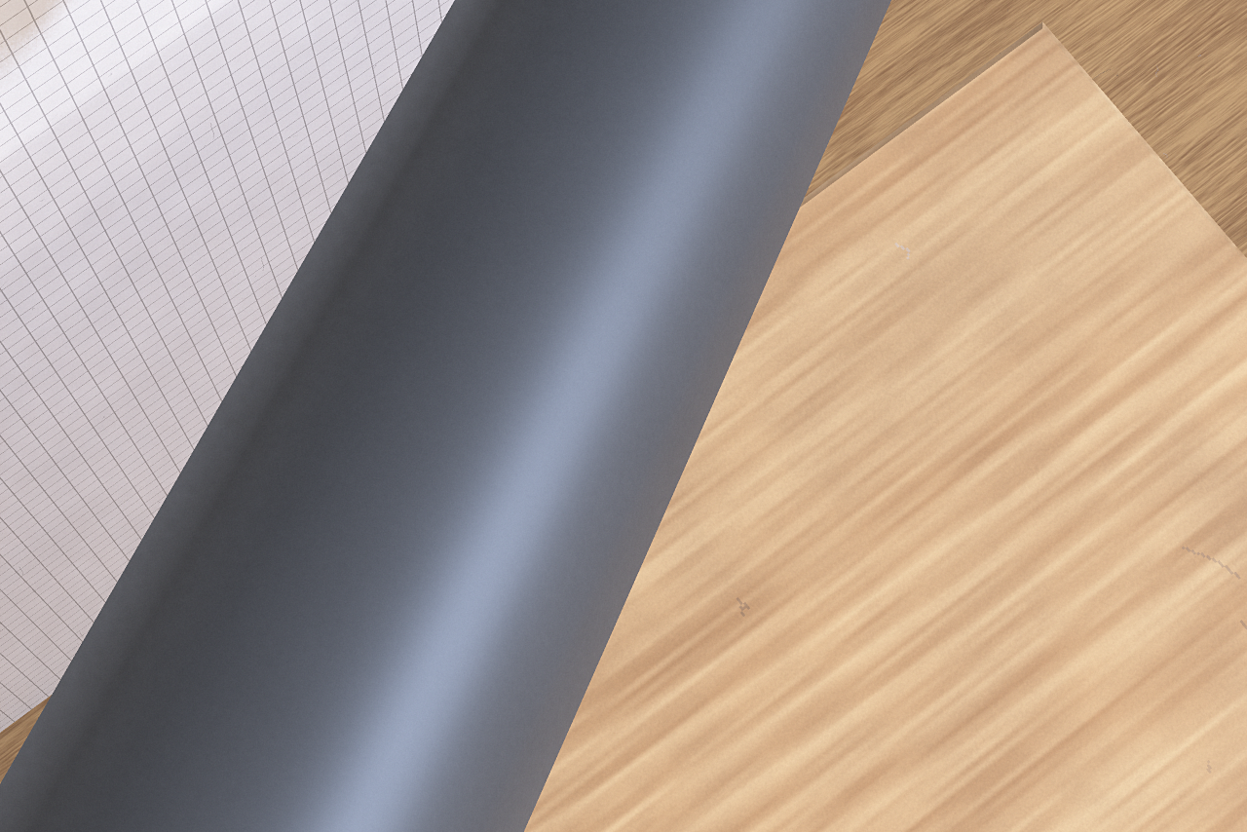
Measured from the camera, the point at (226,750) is 295 mm away.
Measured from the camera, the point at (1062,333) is 796 mm away.
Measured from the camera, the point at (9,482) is 1213 mm away.
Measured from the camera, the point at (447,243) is 338 mm away.
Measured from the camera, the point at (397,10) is 1069 mm away.
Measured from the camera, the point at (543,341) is 333 mm away.
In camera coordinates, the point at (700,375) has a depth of 354 mm.
